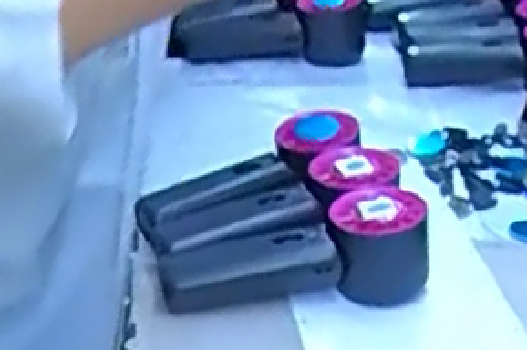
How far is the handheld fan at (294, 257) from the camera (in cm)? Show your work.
Edge pixels: (158, 257), (427, 251)
Physical size ~ 15.9 cm
Apparent size = sqrt((427 - 158)**2 + (257 - 251)**2) = 269 px
Focal length ~ 1130 px
Distance = focal length * physical size / apparent size = 1130 * 15.9 / 269 = 66.8 cm
